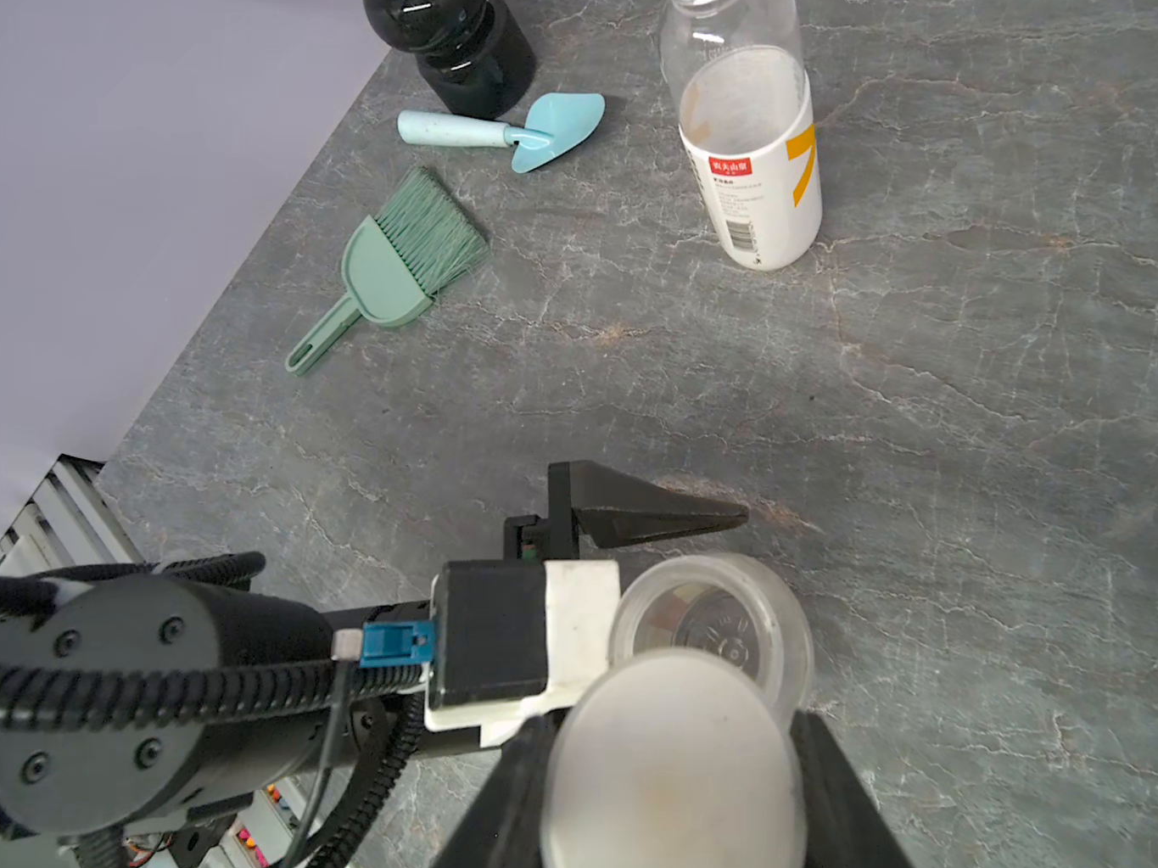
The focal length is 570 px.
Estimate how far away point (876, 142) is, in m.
0.375
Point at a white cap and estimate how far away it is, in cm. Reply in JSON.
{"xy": [673, 823], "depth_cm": 7.9}
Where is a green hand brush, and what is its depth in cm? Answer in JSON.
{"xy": [413, 247], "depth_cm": 47.1}
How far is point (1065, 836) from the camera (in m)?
0.244
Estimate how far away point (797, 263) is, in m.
0.367
